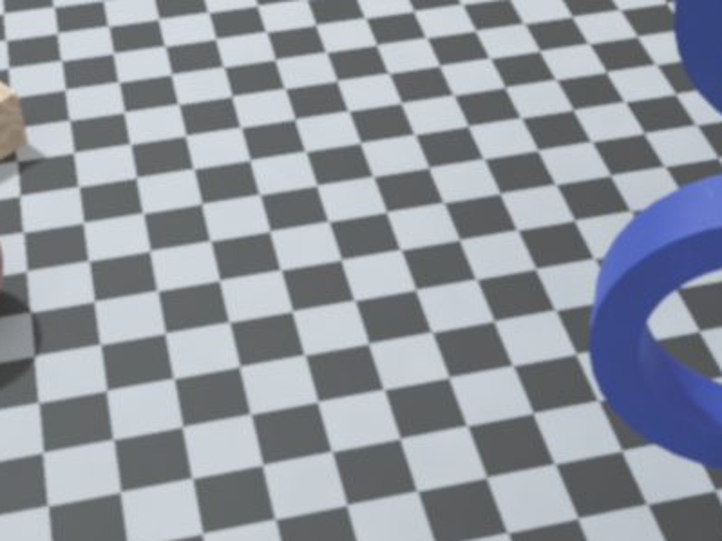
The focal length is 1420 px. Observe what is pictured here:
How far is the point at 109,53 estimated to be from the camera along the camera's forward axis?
731 mm

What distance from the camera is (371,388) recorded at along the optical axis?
552mm

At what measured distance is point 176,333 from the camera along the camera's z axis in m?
0.577

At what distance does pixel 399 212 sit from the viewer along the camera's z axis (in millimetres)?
631

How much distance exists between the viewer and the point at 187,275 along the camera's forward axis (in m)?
0.603
